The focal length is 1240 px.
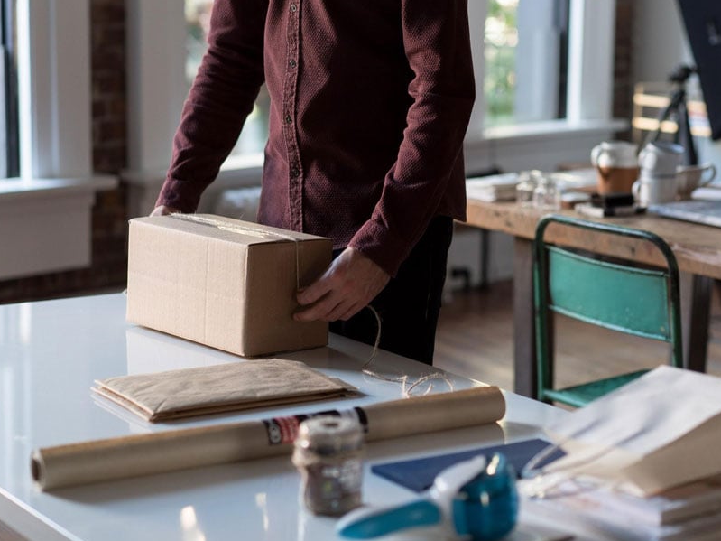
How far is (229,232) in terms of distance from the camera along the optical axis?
1776 millimetres

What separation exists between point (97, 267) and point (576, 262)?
229 centimetres

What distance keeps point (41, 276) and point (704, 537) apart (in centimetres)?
346

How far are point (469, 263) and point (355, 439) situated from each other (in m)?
4.43

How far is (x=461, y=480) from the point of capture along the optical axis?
109 centimetres

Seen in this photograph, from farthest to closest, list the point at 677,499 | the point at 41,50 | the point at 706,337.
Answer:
the point at 41,50, the point at 706,337, the point at 677,499

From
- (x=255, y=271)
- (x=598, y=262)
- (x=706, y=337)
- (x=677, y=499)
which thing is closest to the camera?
(x=677, y=499)

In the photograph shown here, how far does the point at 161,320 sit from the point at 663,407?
34.3 inches

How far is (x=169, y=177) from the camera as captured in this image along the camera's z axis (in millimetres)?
2196

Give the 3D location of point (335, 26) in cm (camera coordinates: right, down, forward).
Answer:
(-4, -38, 192)

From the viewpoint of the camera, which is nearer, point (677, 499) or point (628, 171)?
point (677, 499)

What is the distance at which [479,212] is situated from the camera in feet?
10.5

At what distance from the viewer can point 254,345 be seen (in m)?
1.73

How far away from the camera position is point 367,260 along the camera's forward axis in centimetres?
177

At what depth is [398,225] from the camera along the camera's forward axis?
179 centimetres

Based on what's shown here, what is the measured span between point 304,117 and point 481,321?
123 inches

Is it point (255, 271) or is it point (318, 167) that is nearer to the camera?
point (255, 271)

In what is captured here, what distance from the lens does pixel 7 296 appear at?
4202 millimetres

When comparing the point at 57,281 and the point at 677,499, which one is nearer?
the point at 677,499

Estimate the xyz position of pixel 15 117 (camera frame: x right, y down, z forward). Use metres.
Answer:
(-1.14, -0.51, 4.14)

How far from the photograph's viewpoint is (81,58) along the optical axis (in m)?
4.15

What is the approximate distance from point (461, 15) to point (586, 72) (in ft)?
13.8

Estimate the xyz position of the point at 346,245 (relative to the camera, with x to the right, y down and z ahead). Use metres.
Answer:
(-0.02, -0.04, 2.00)
